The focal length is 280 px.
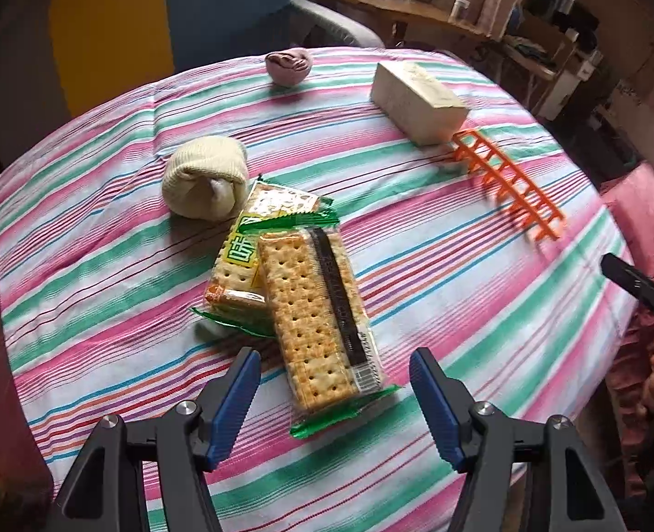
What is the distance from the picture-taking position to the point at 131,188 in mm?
191

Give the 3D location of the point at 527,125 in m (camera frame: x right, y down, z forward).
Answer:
(0.321, -0.231, 0.329)

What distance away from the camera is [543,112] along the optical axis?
4.228 feet

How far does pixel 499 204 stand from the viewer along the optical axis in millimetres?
225

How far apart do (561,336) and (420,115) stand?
230 mm

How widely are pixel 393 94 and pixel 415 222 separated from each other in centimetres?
14.8

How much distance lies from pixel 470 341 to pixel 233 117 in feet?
0.921

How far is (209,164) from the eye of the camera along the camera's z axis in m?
0.156

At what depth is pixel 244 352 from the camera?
0.106m

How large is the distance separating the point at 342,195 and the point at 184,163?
115mm

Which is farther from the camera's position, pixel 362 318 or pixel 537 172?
pixel 537 172

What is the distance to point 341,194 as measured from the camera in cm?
20.5

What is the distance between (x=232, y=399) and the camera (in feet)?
0.266

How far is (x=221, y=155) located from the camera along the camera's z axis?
0.166 m

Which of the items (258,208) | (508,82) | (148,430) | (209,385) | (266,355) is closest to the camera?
(148,430)

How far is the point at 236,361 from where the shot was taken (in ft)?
0.330

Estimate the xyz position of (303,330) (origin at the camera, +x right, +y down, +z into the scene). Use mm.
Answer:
(-11, 28, 123)

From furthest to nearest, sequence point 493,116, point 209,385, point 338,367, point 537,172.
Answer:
point 493,116
point 537,172
point 338,367
point 209,385

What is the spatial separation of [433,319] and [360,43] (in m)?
0.551

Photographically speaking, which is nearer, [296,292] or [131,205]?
[296,292]

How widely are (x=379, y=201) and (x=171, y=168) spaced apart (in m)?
0.148

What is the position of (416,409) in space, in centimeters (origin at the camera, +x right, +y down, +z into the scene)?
(5.0, 8.0, 13.7)

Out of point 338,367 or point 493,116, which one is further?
point 493,116
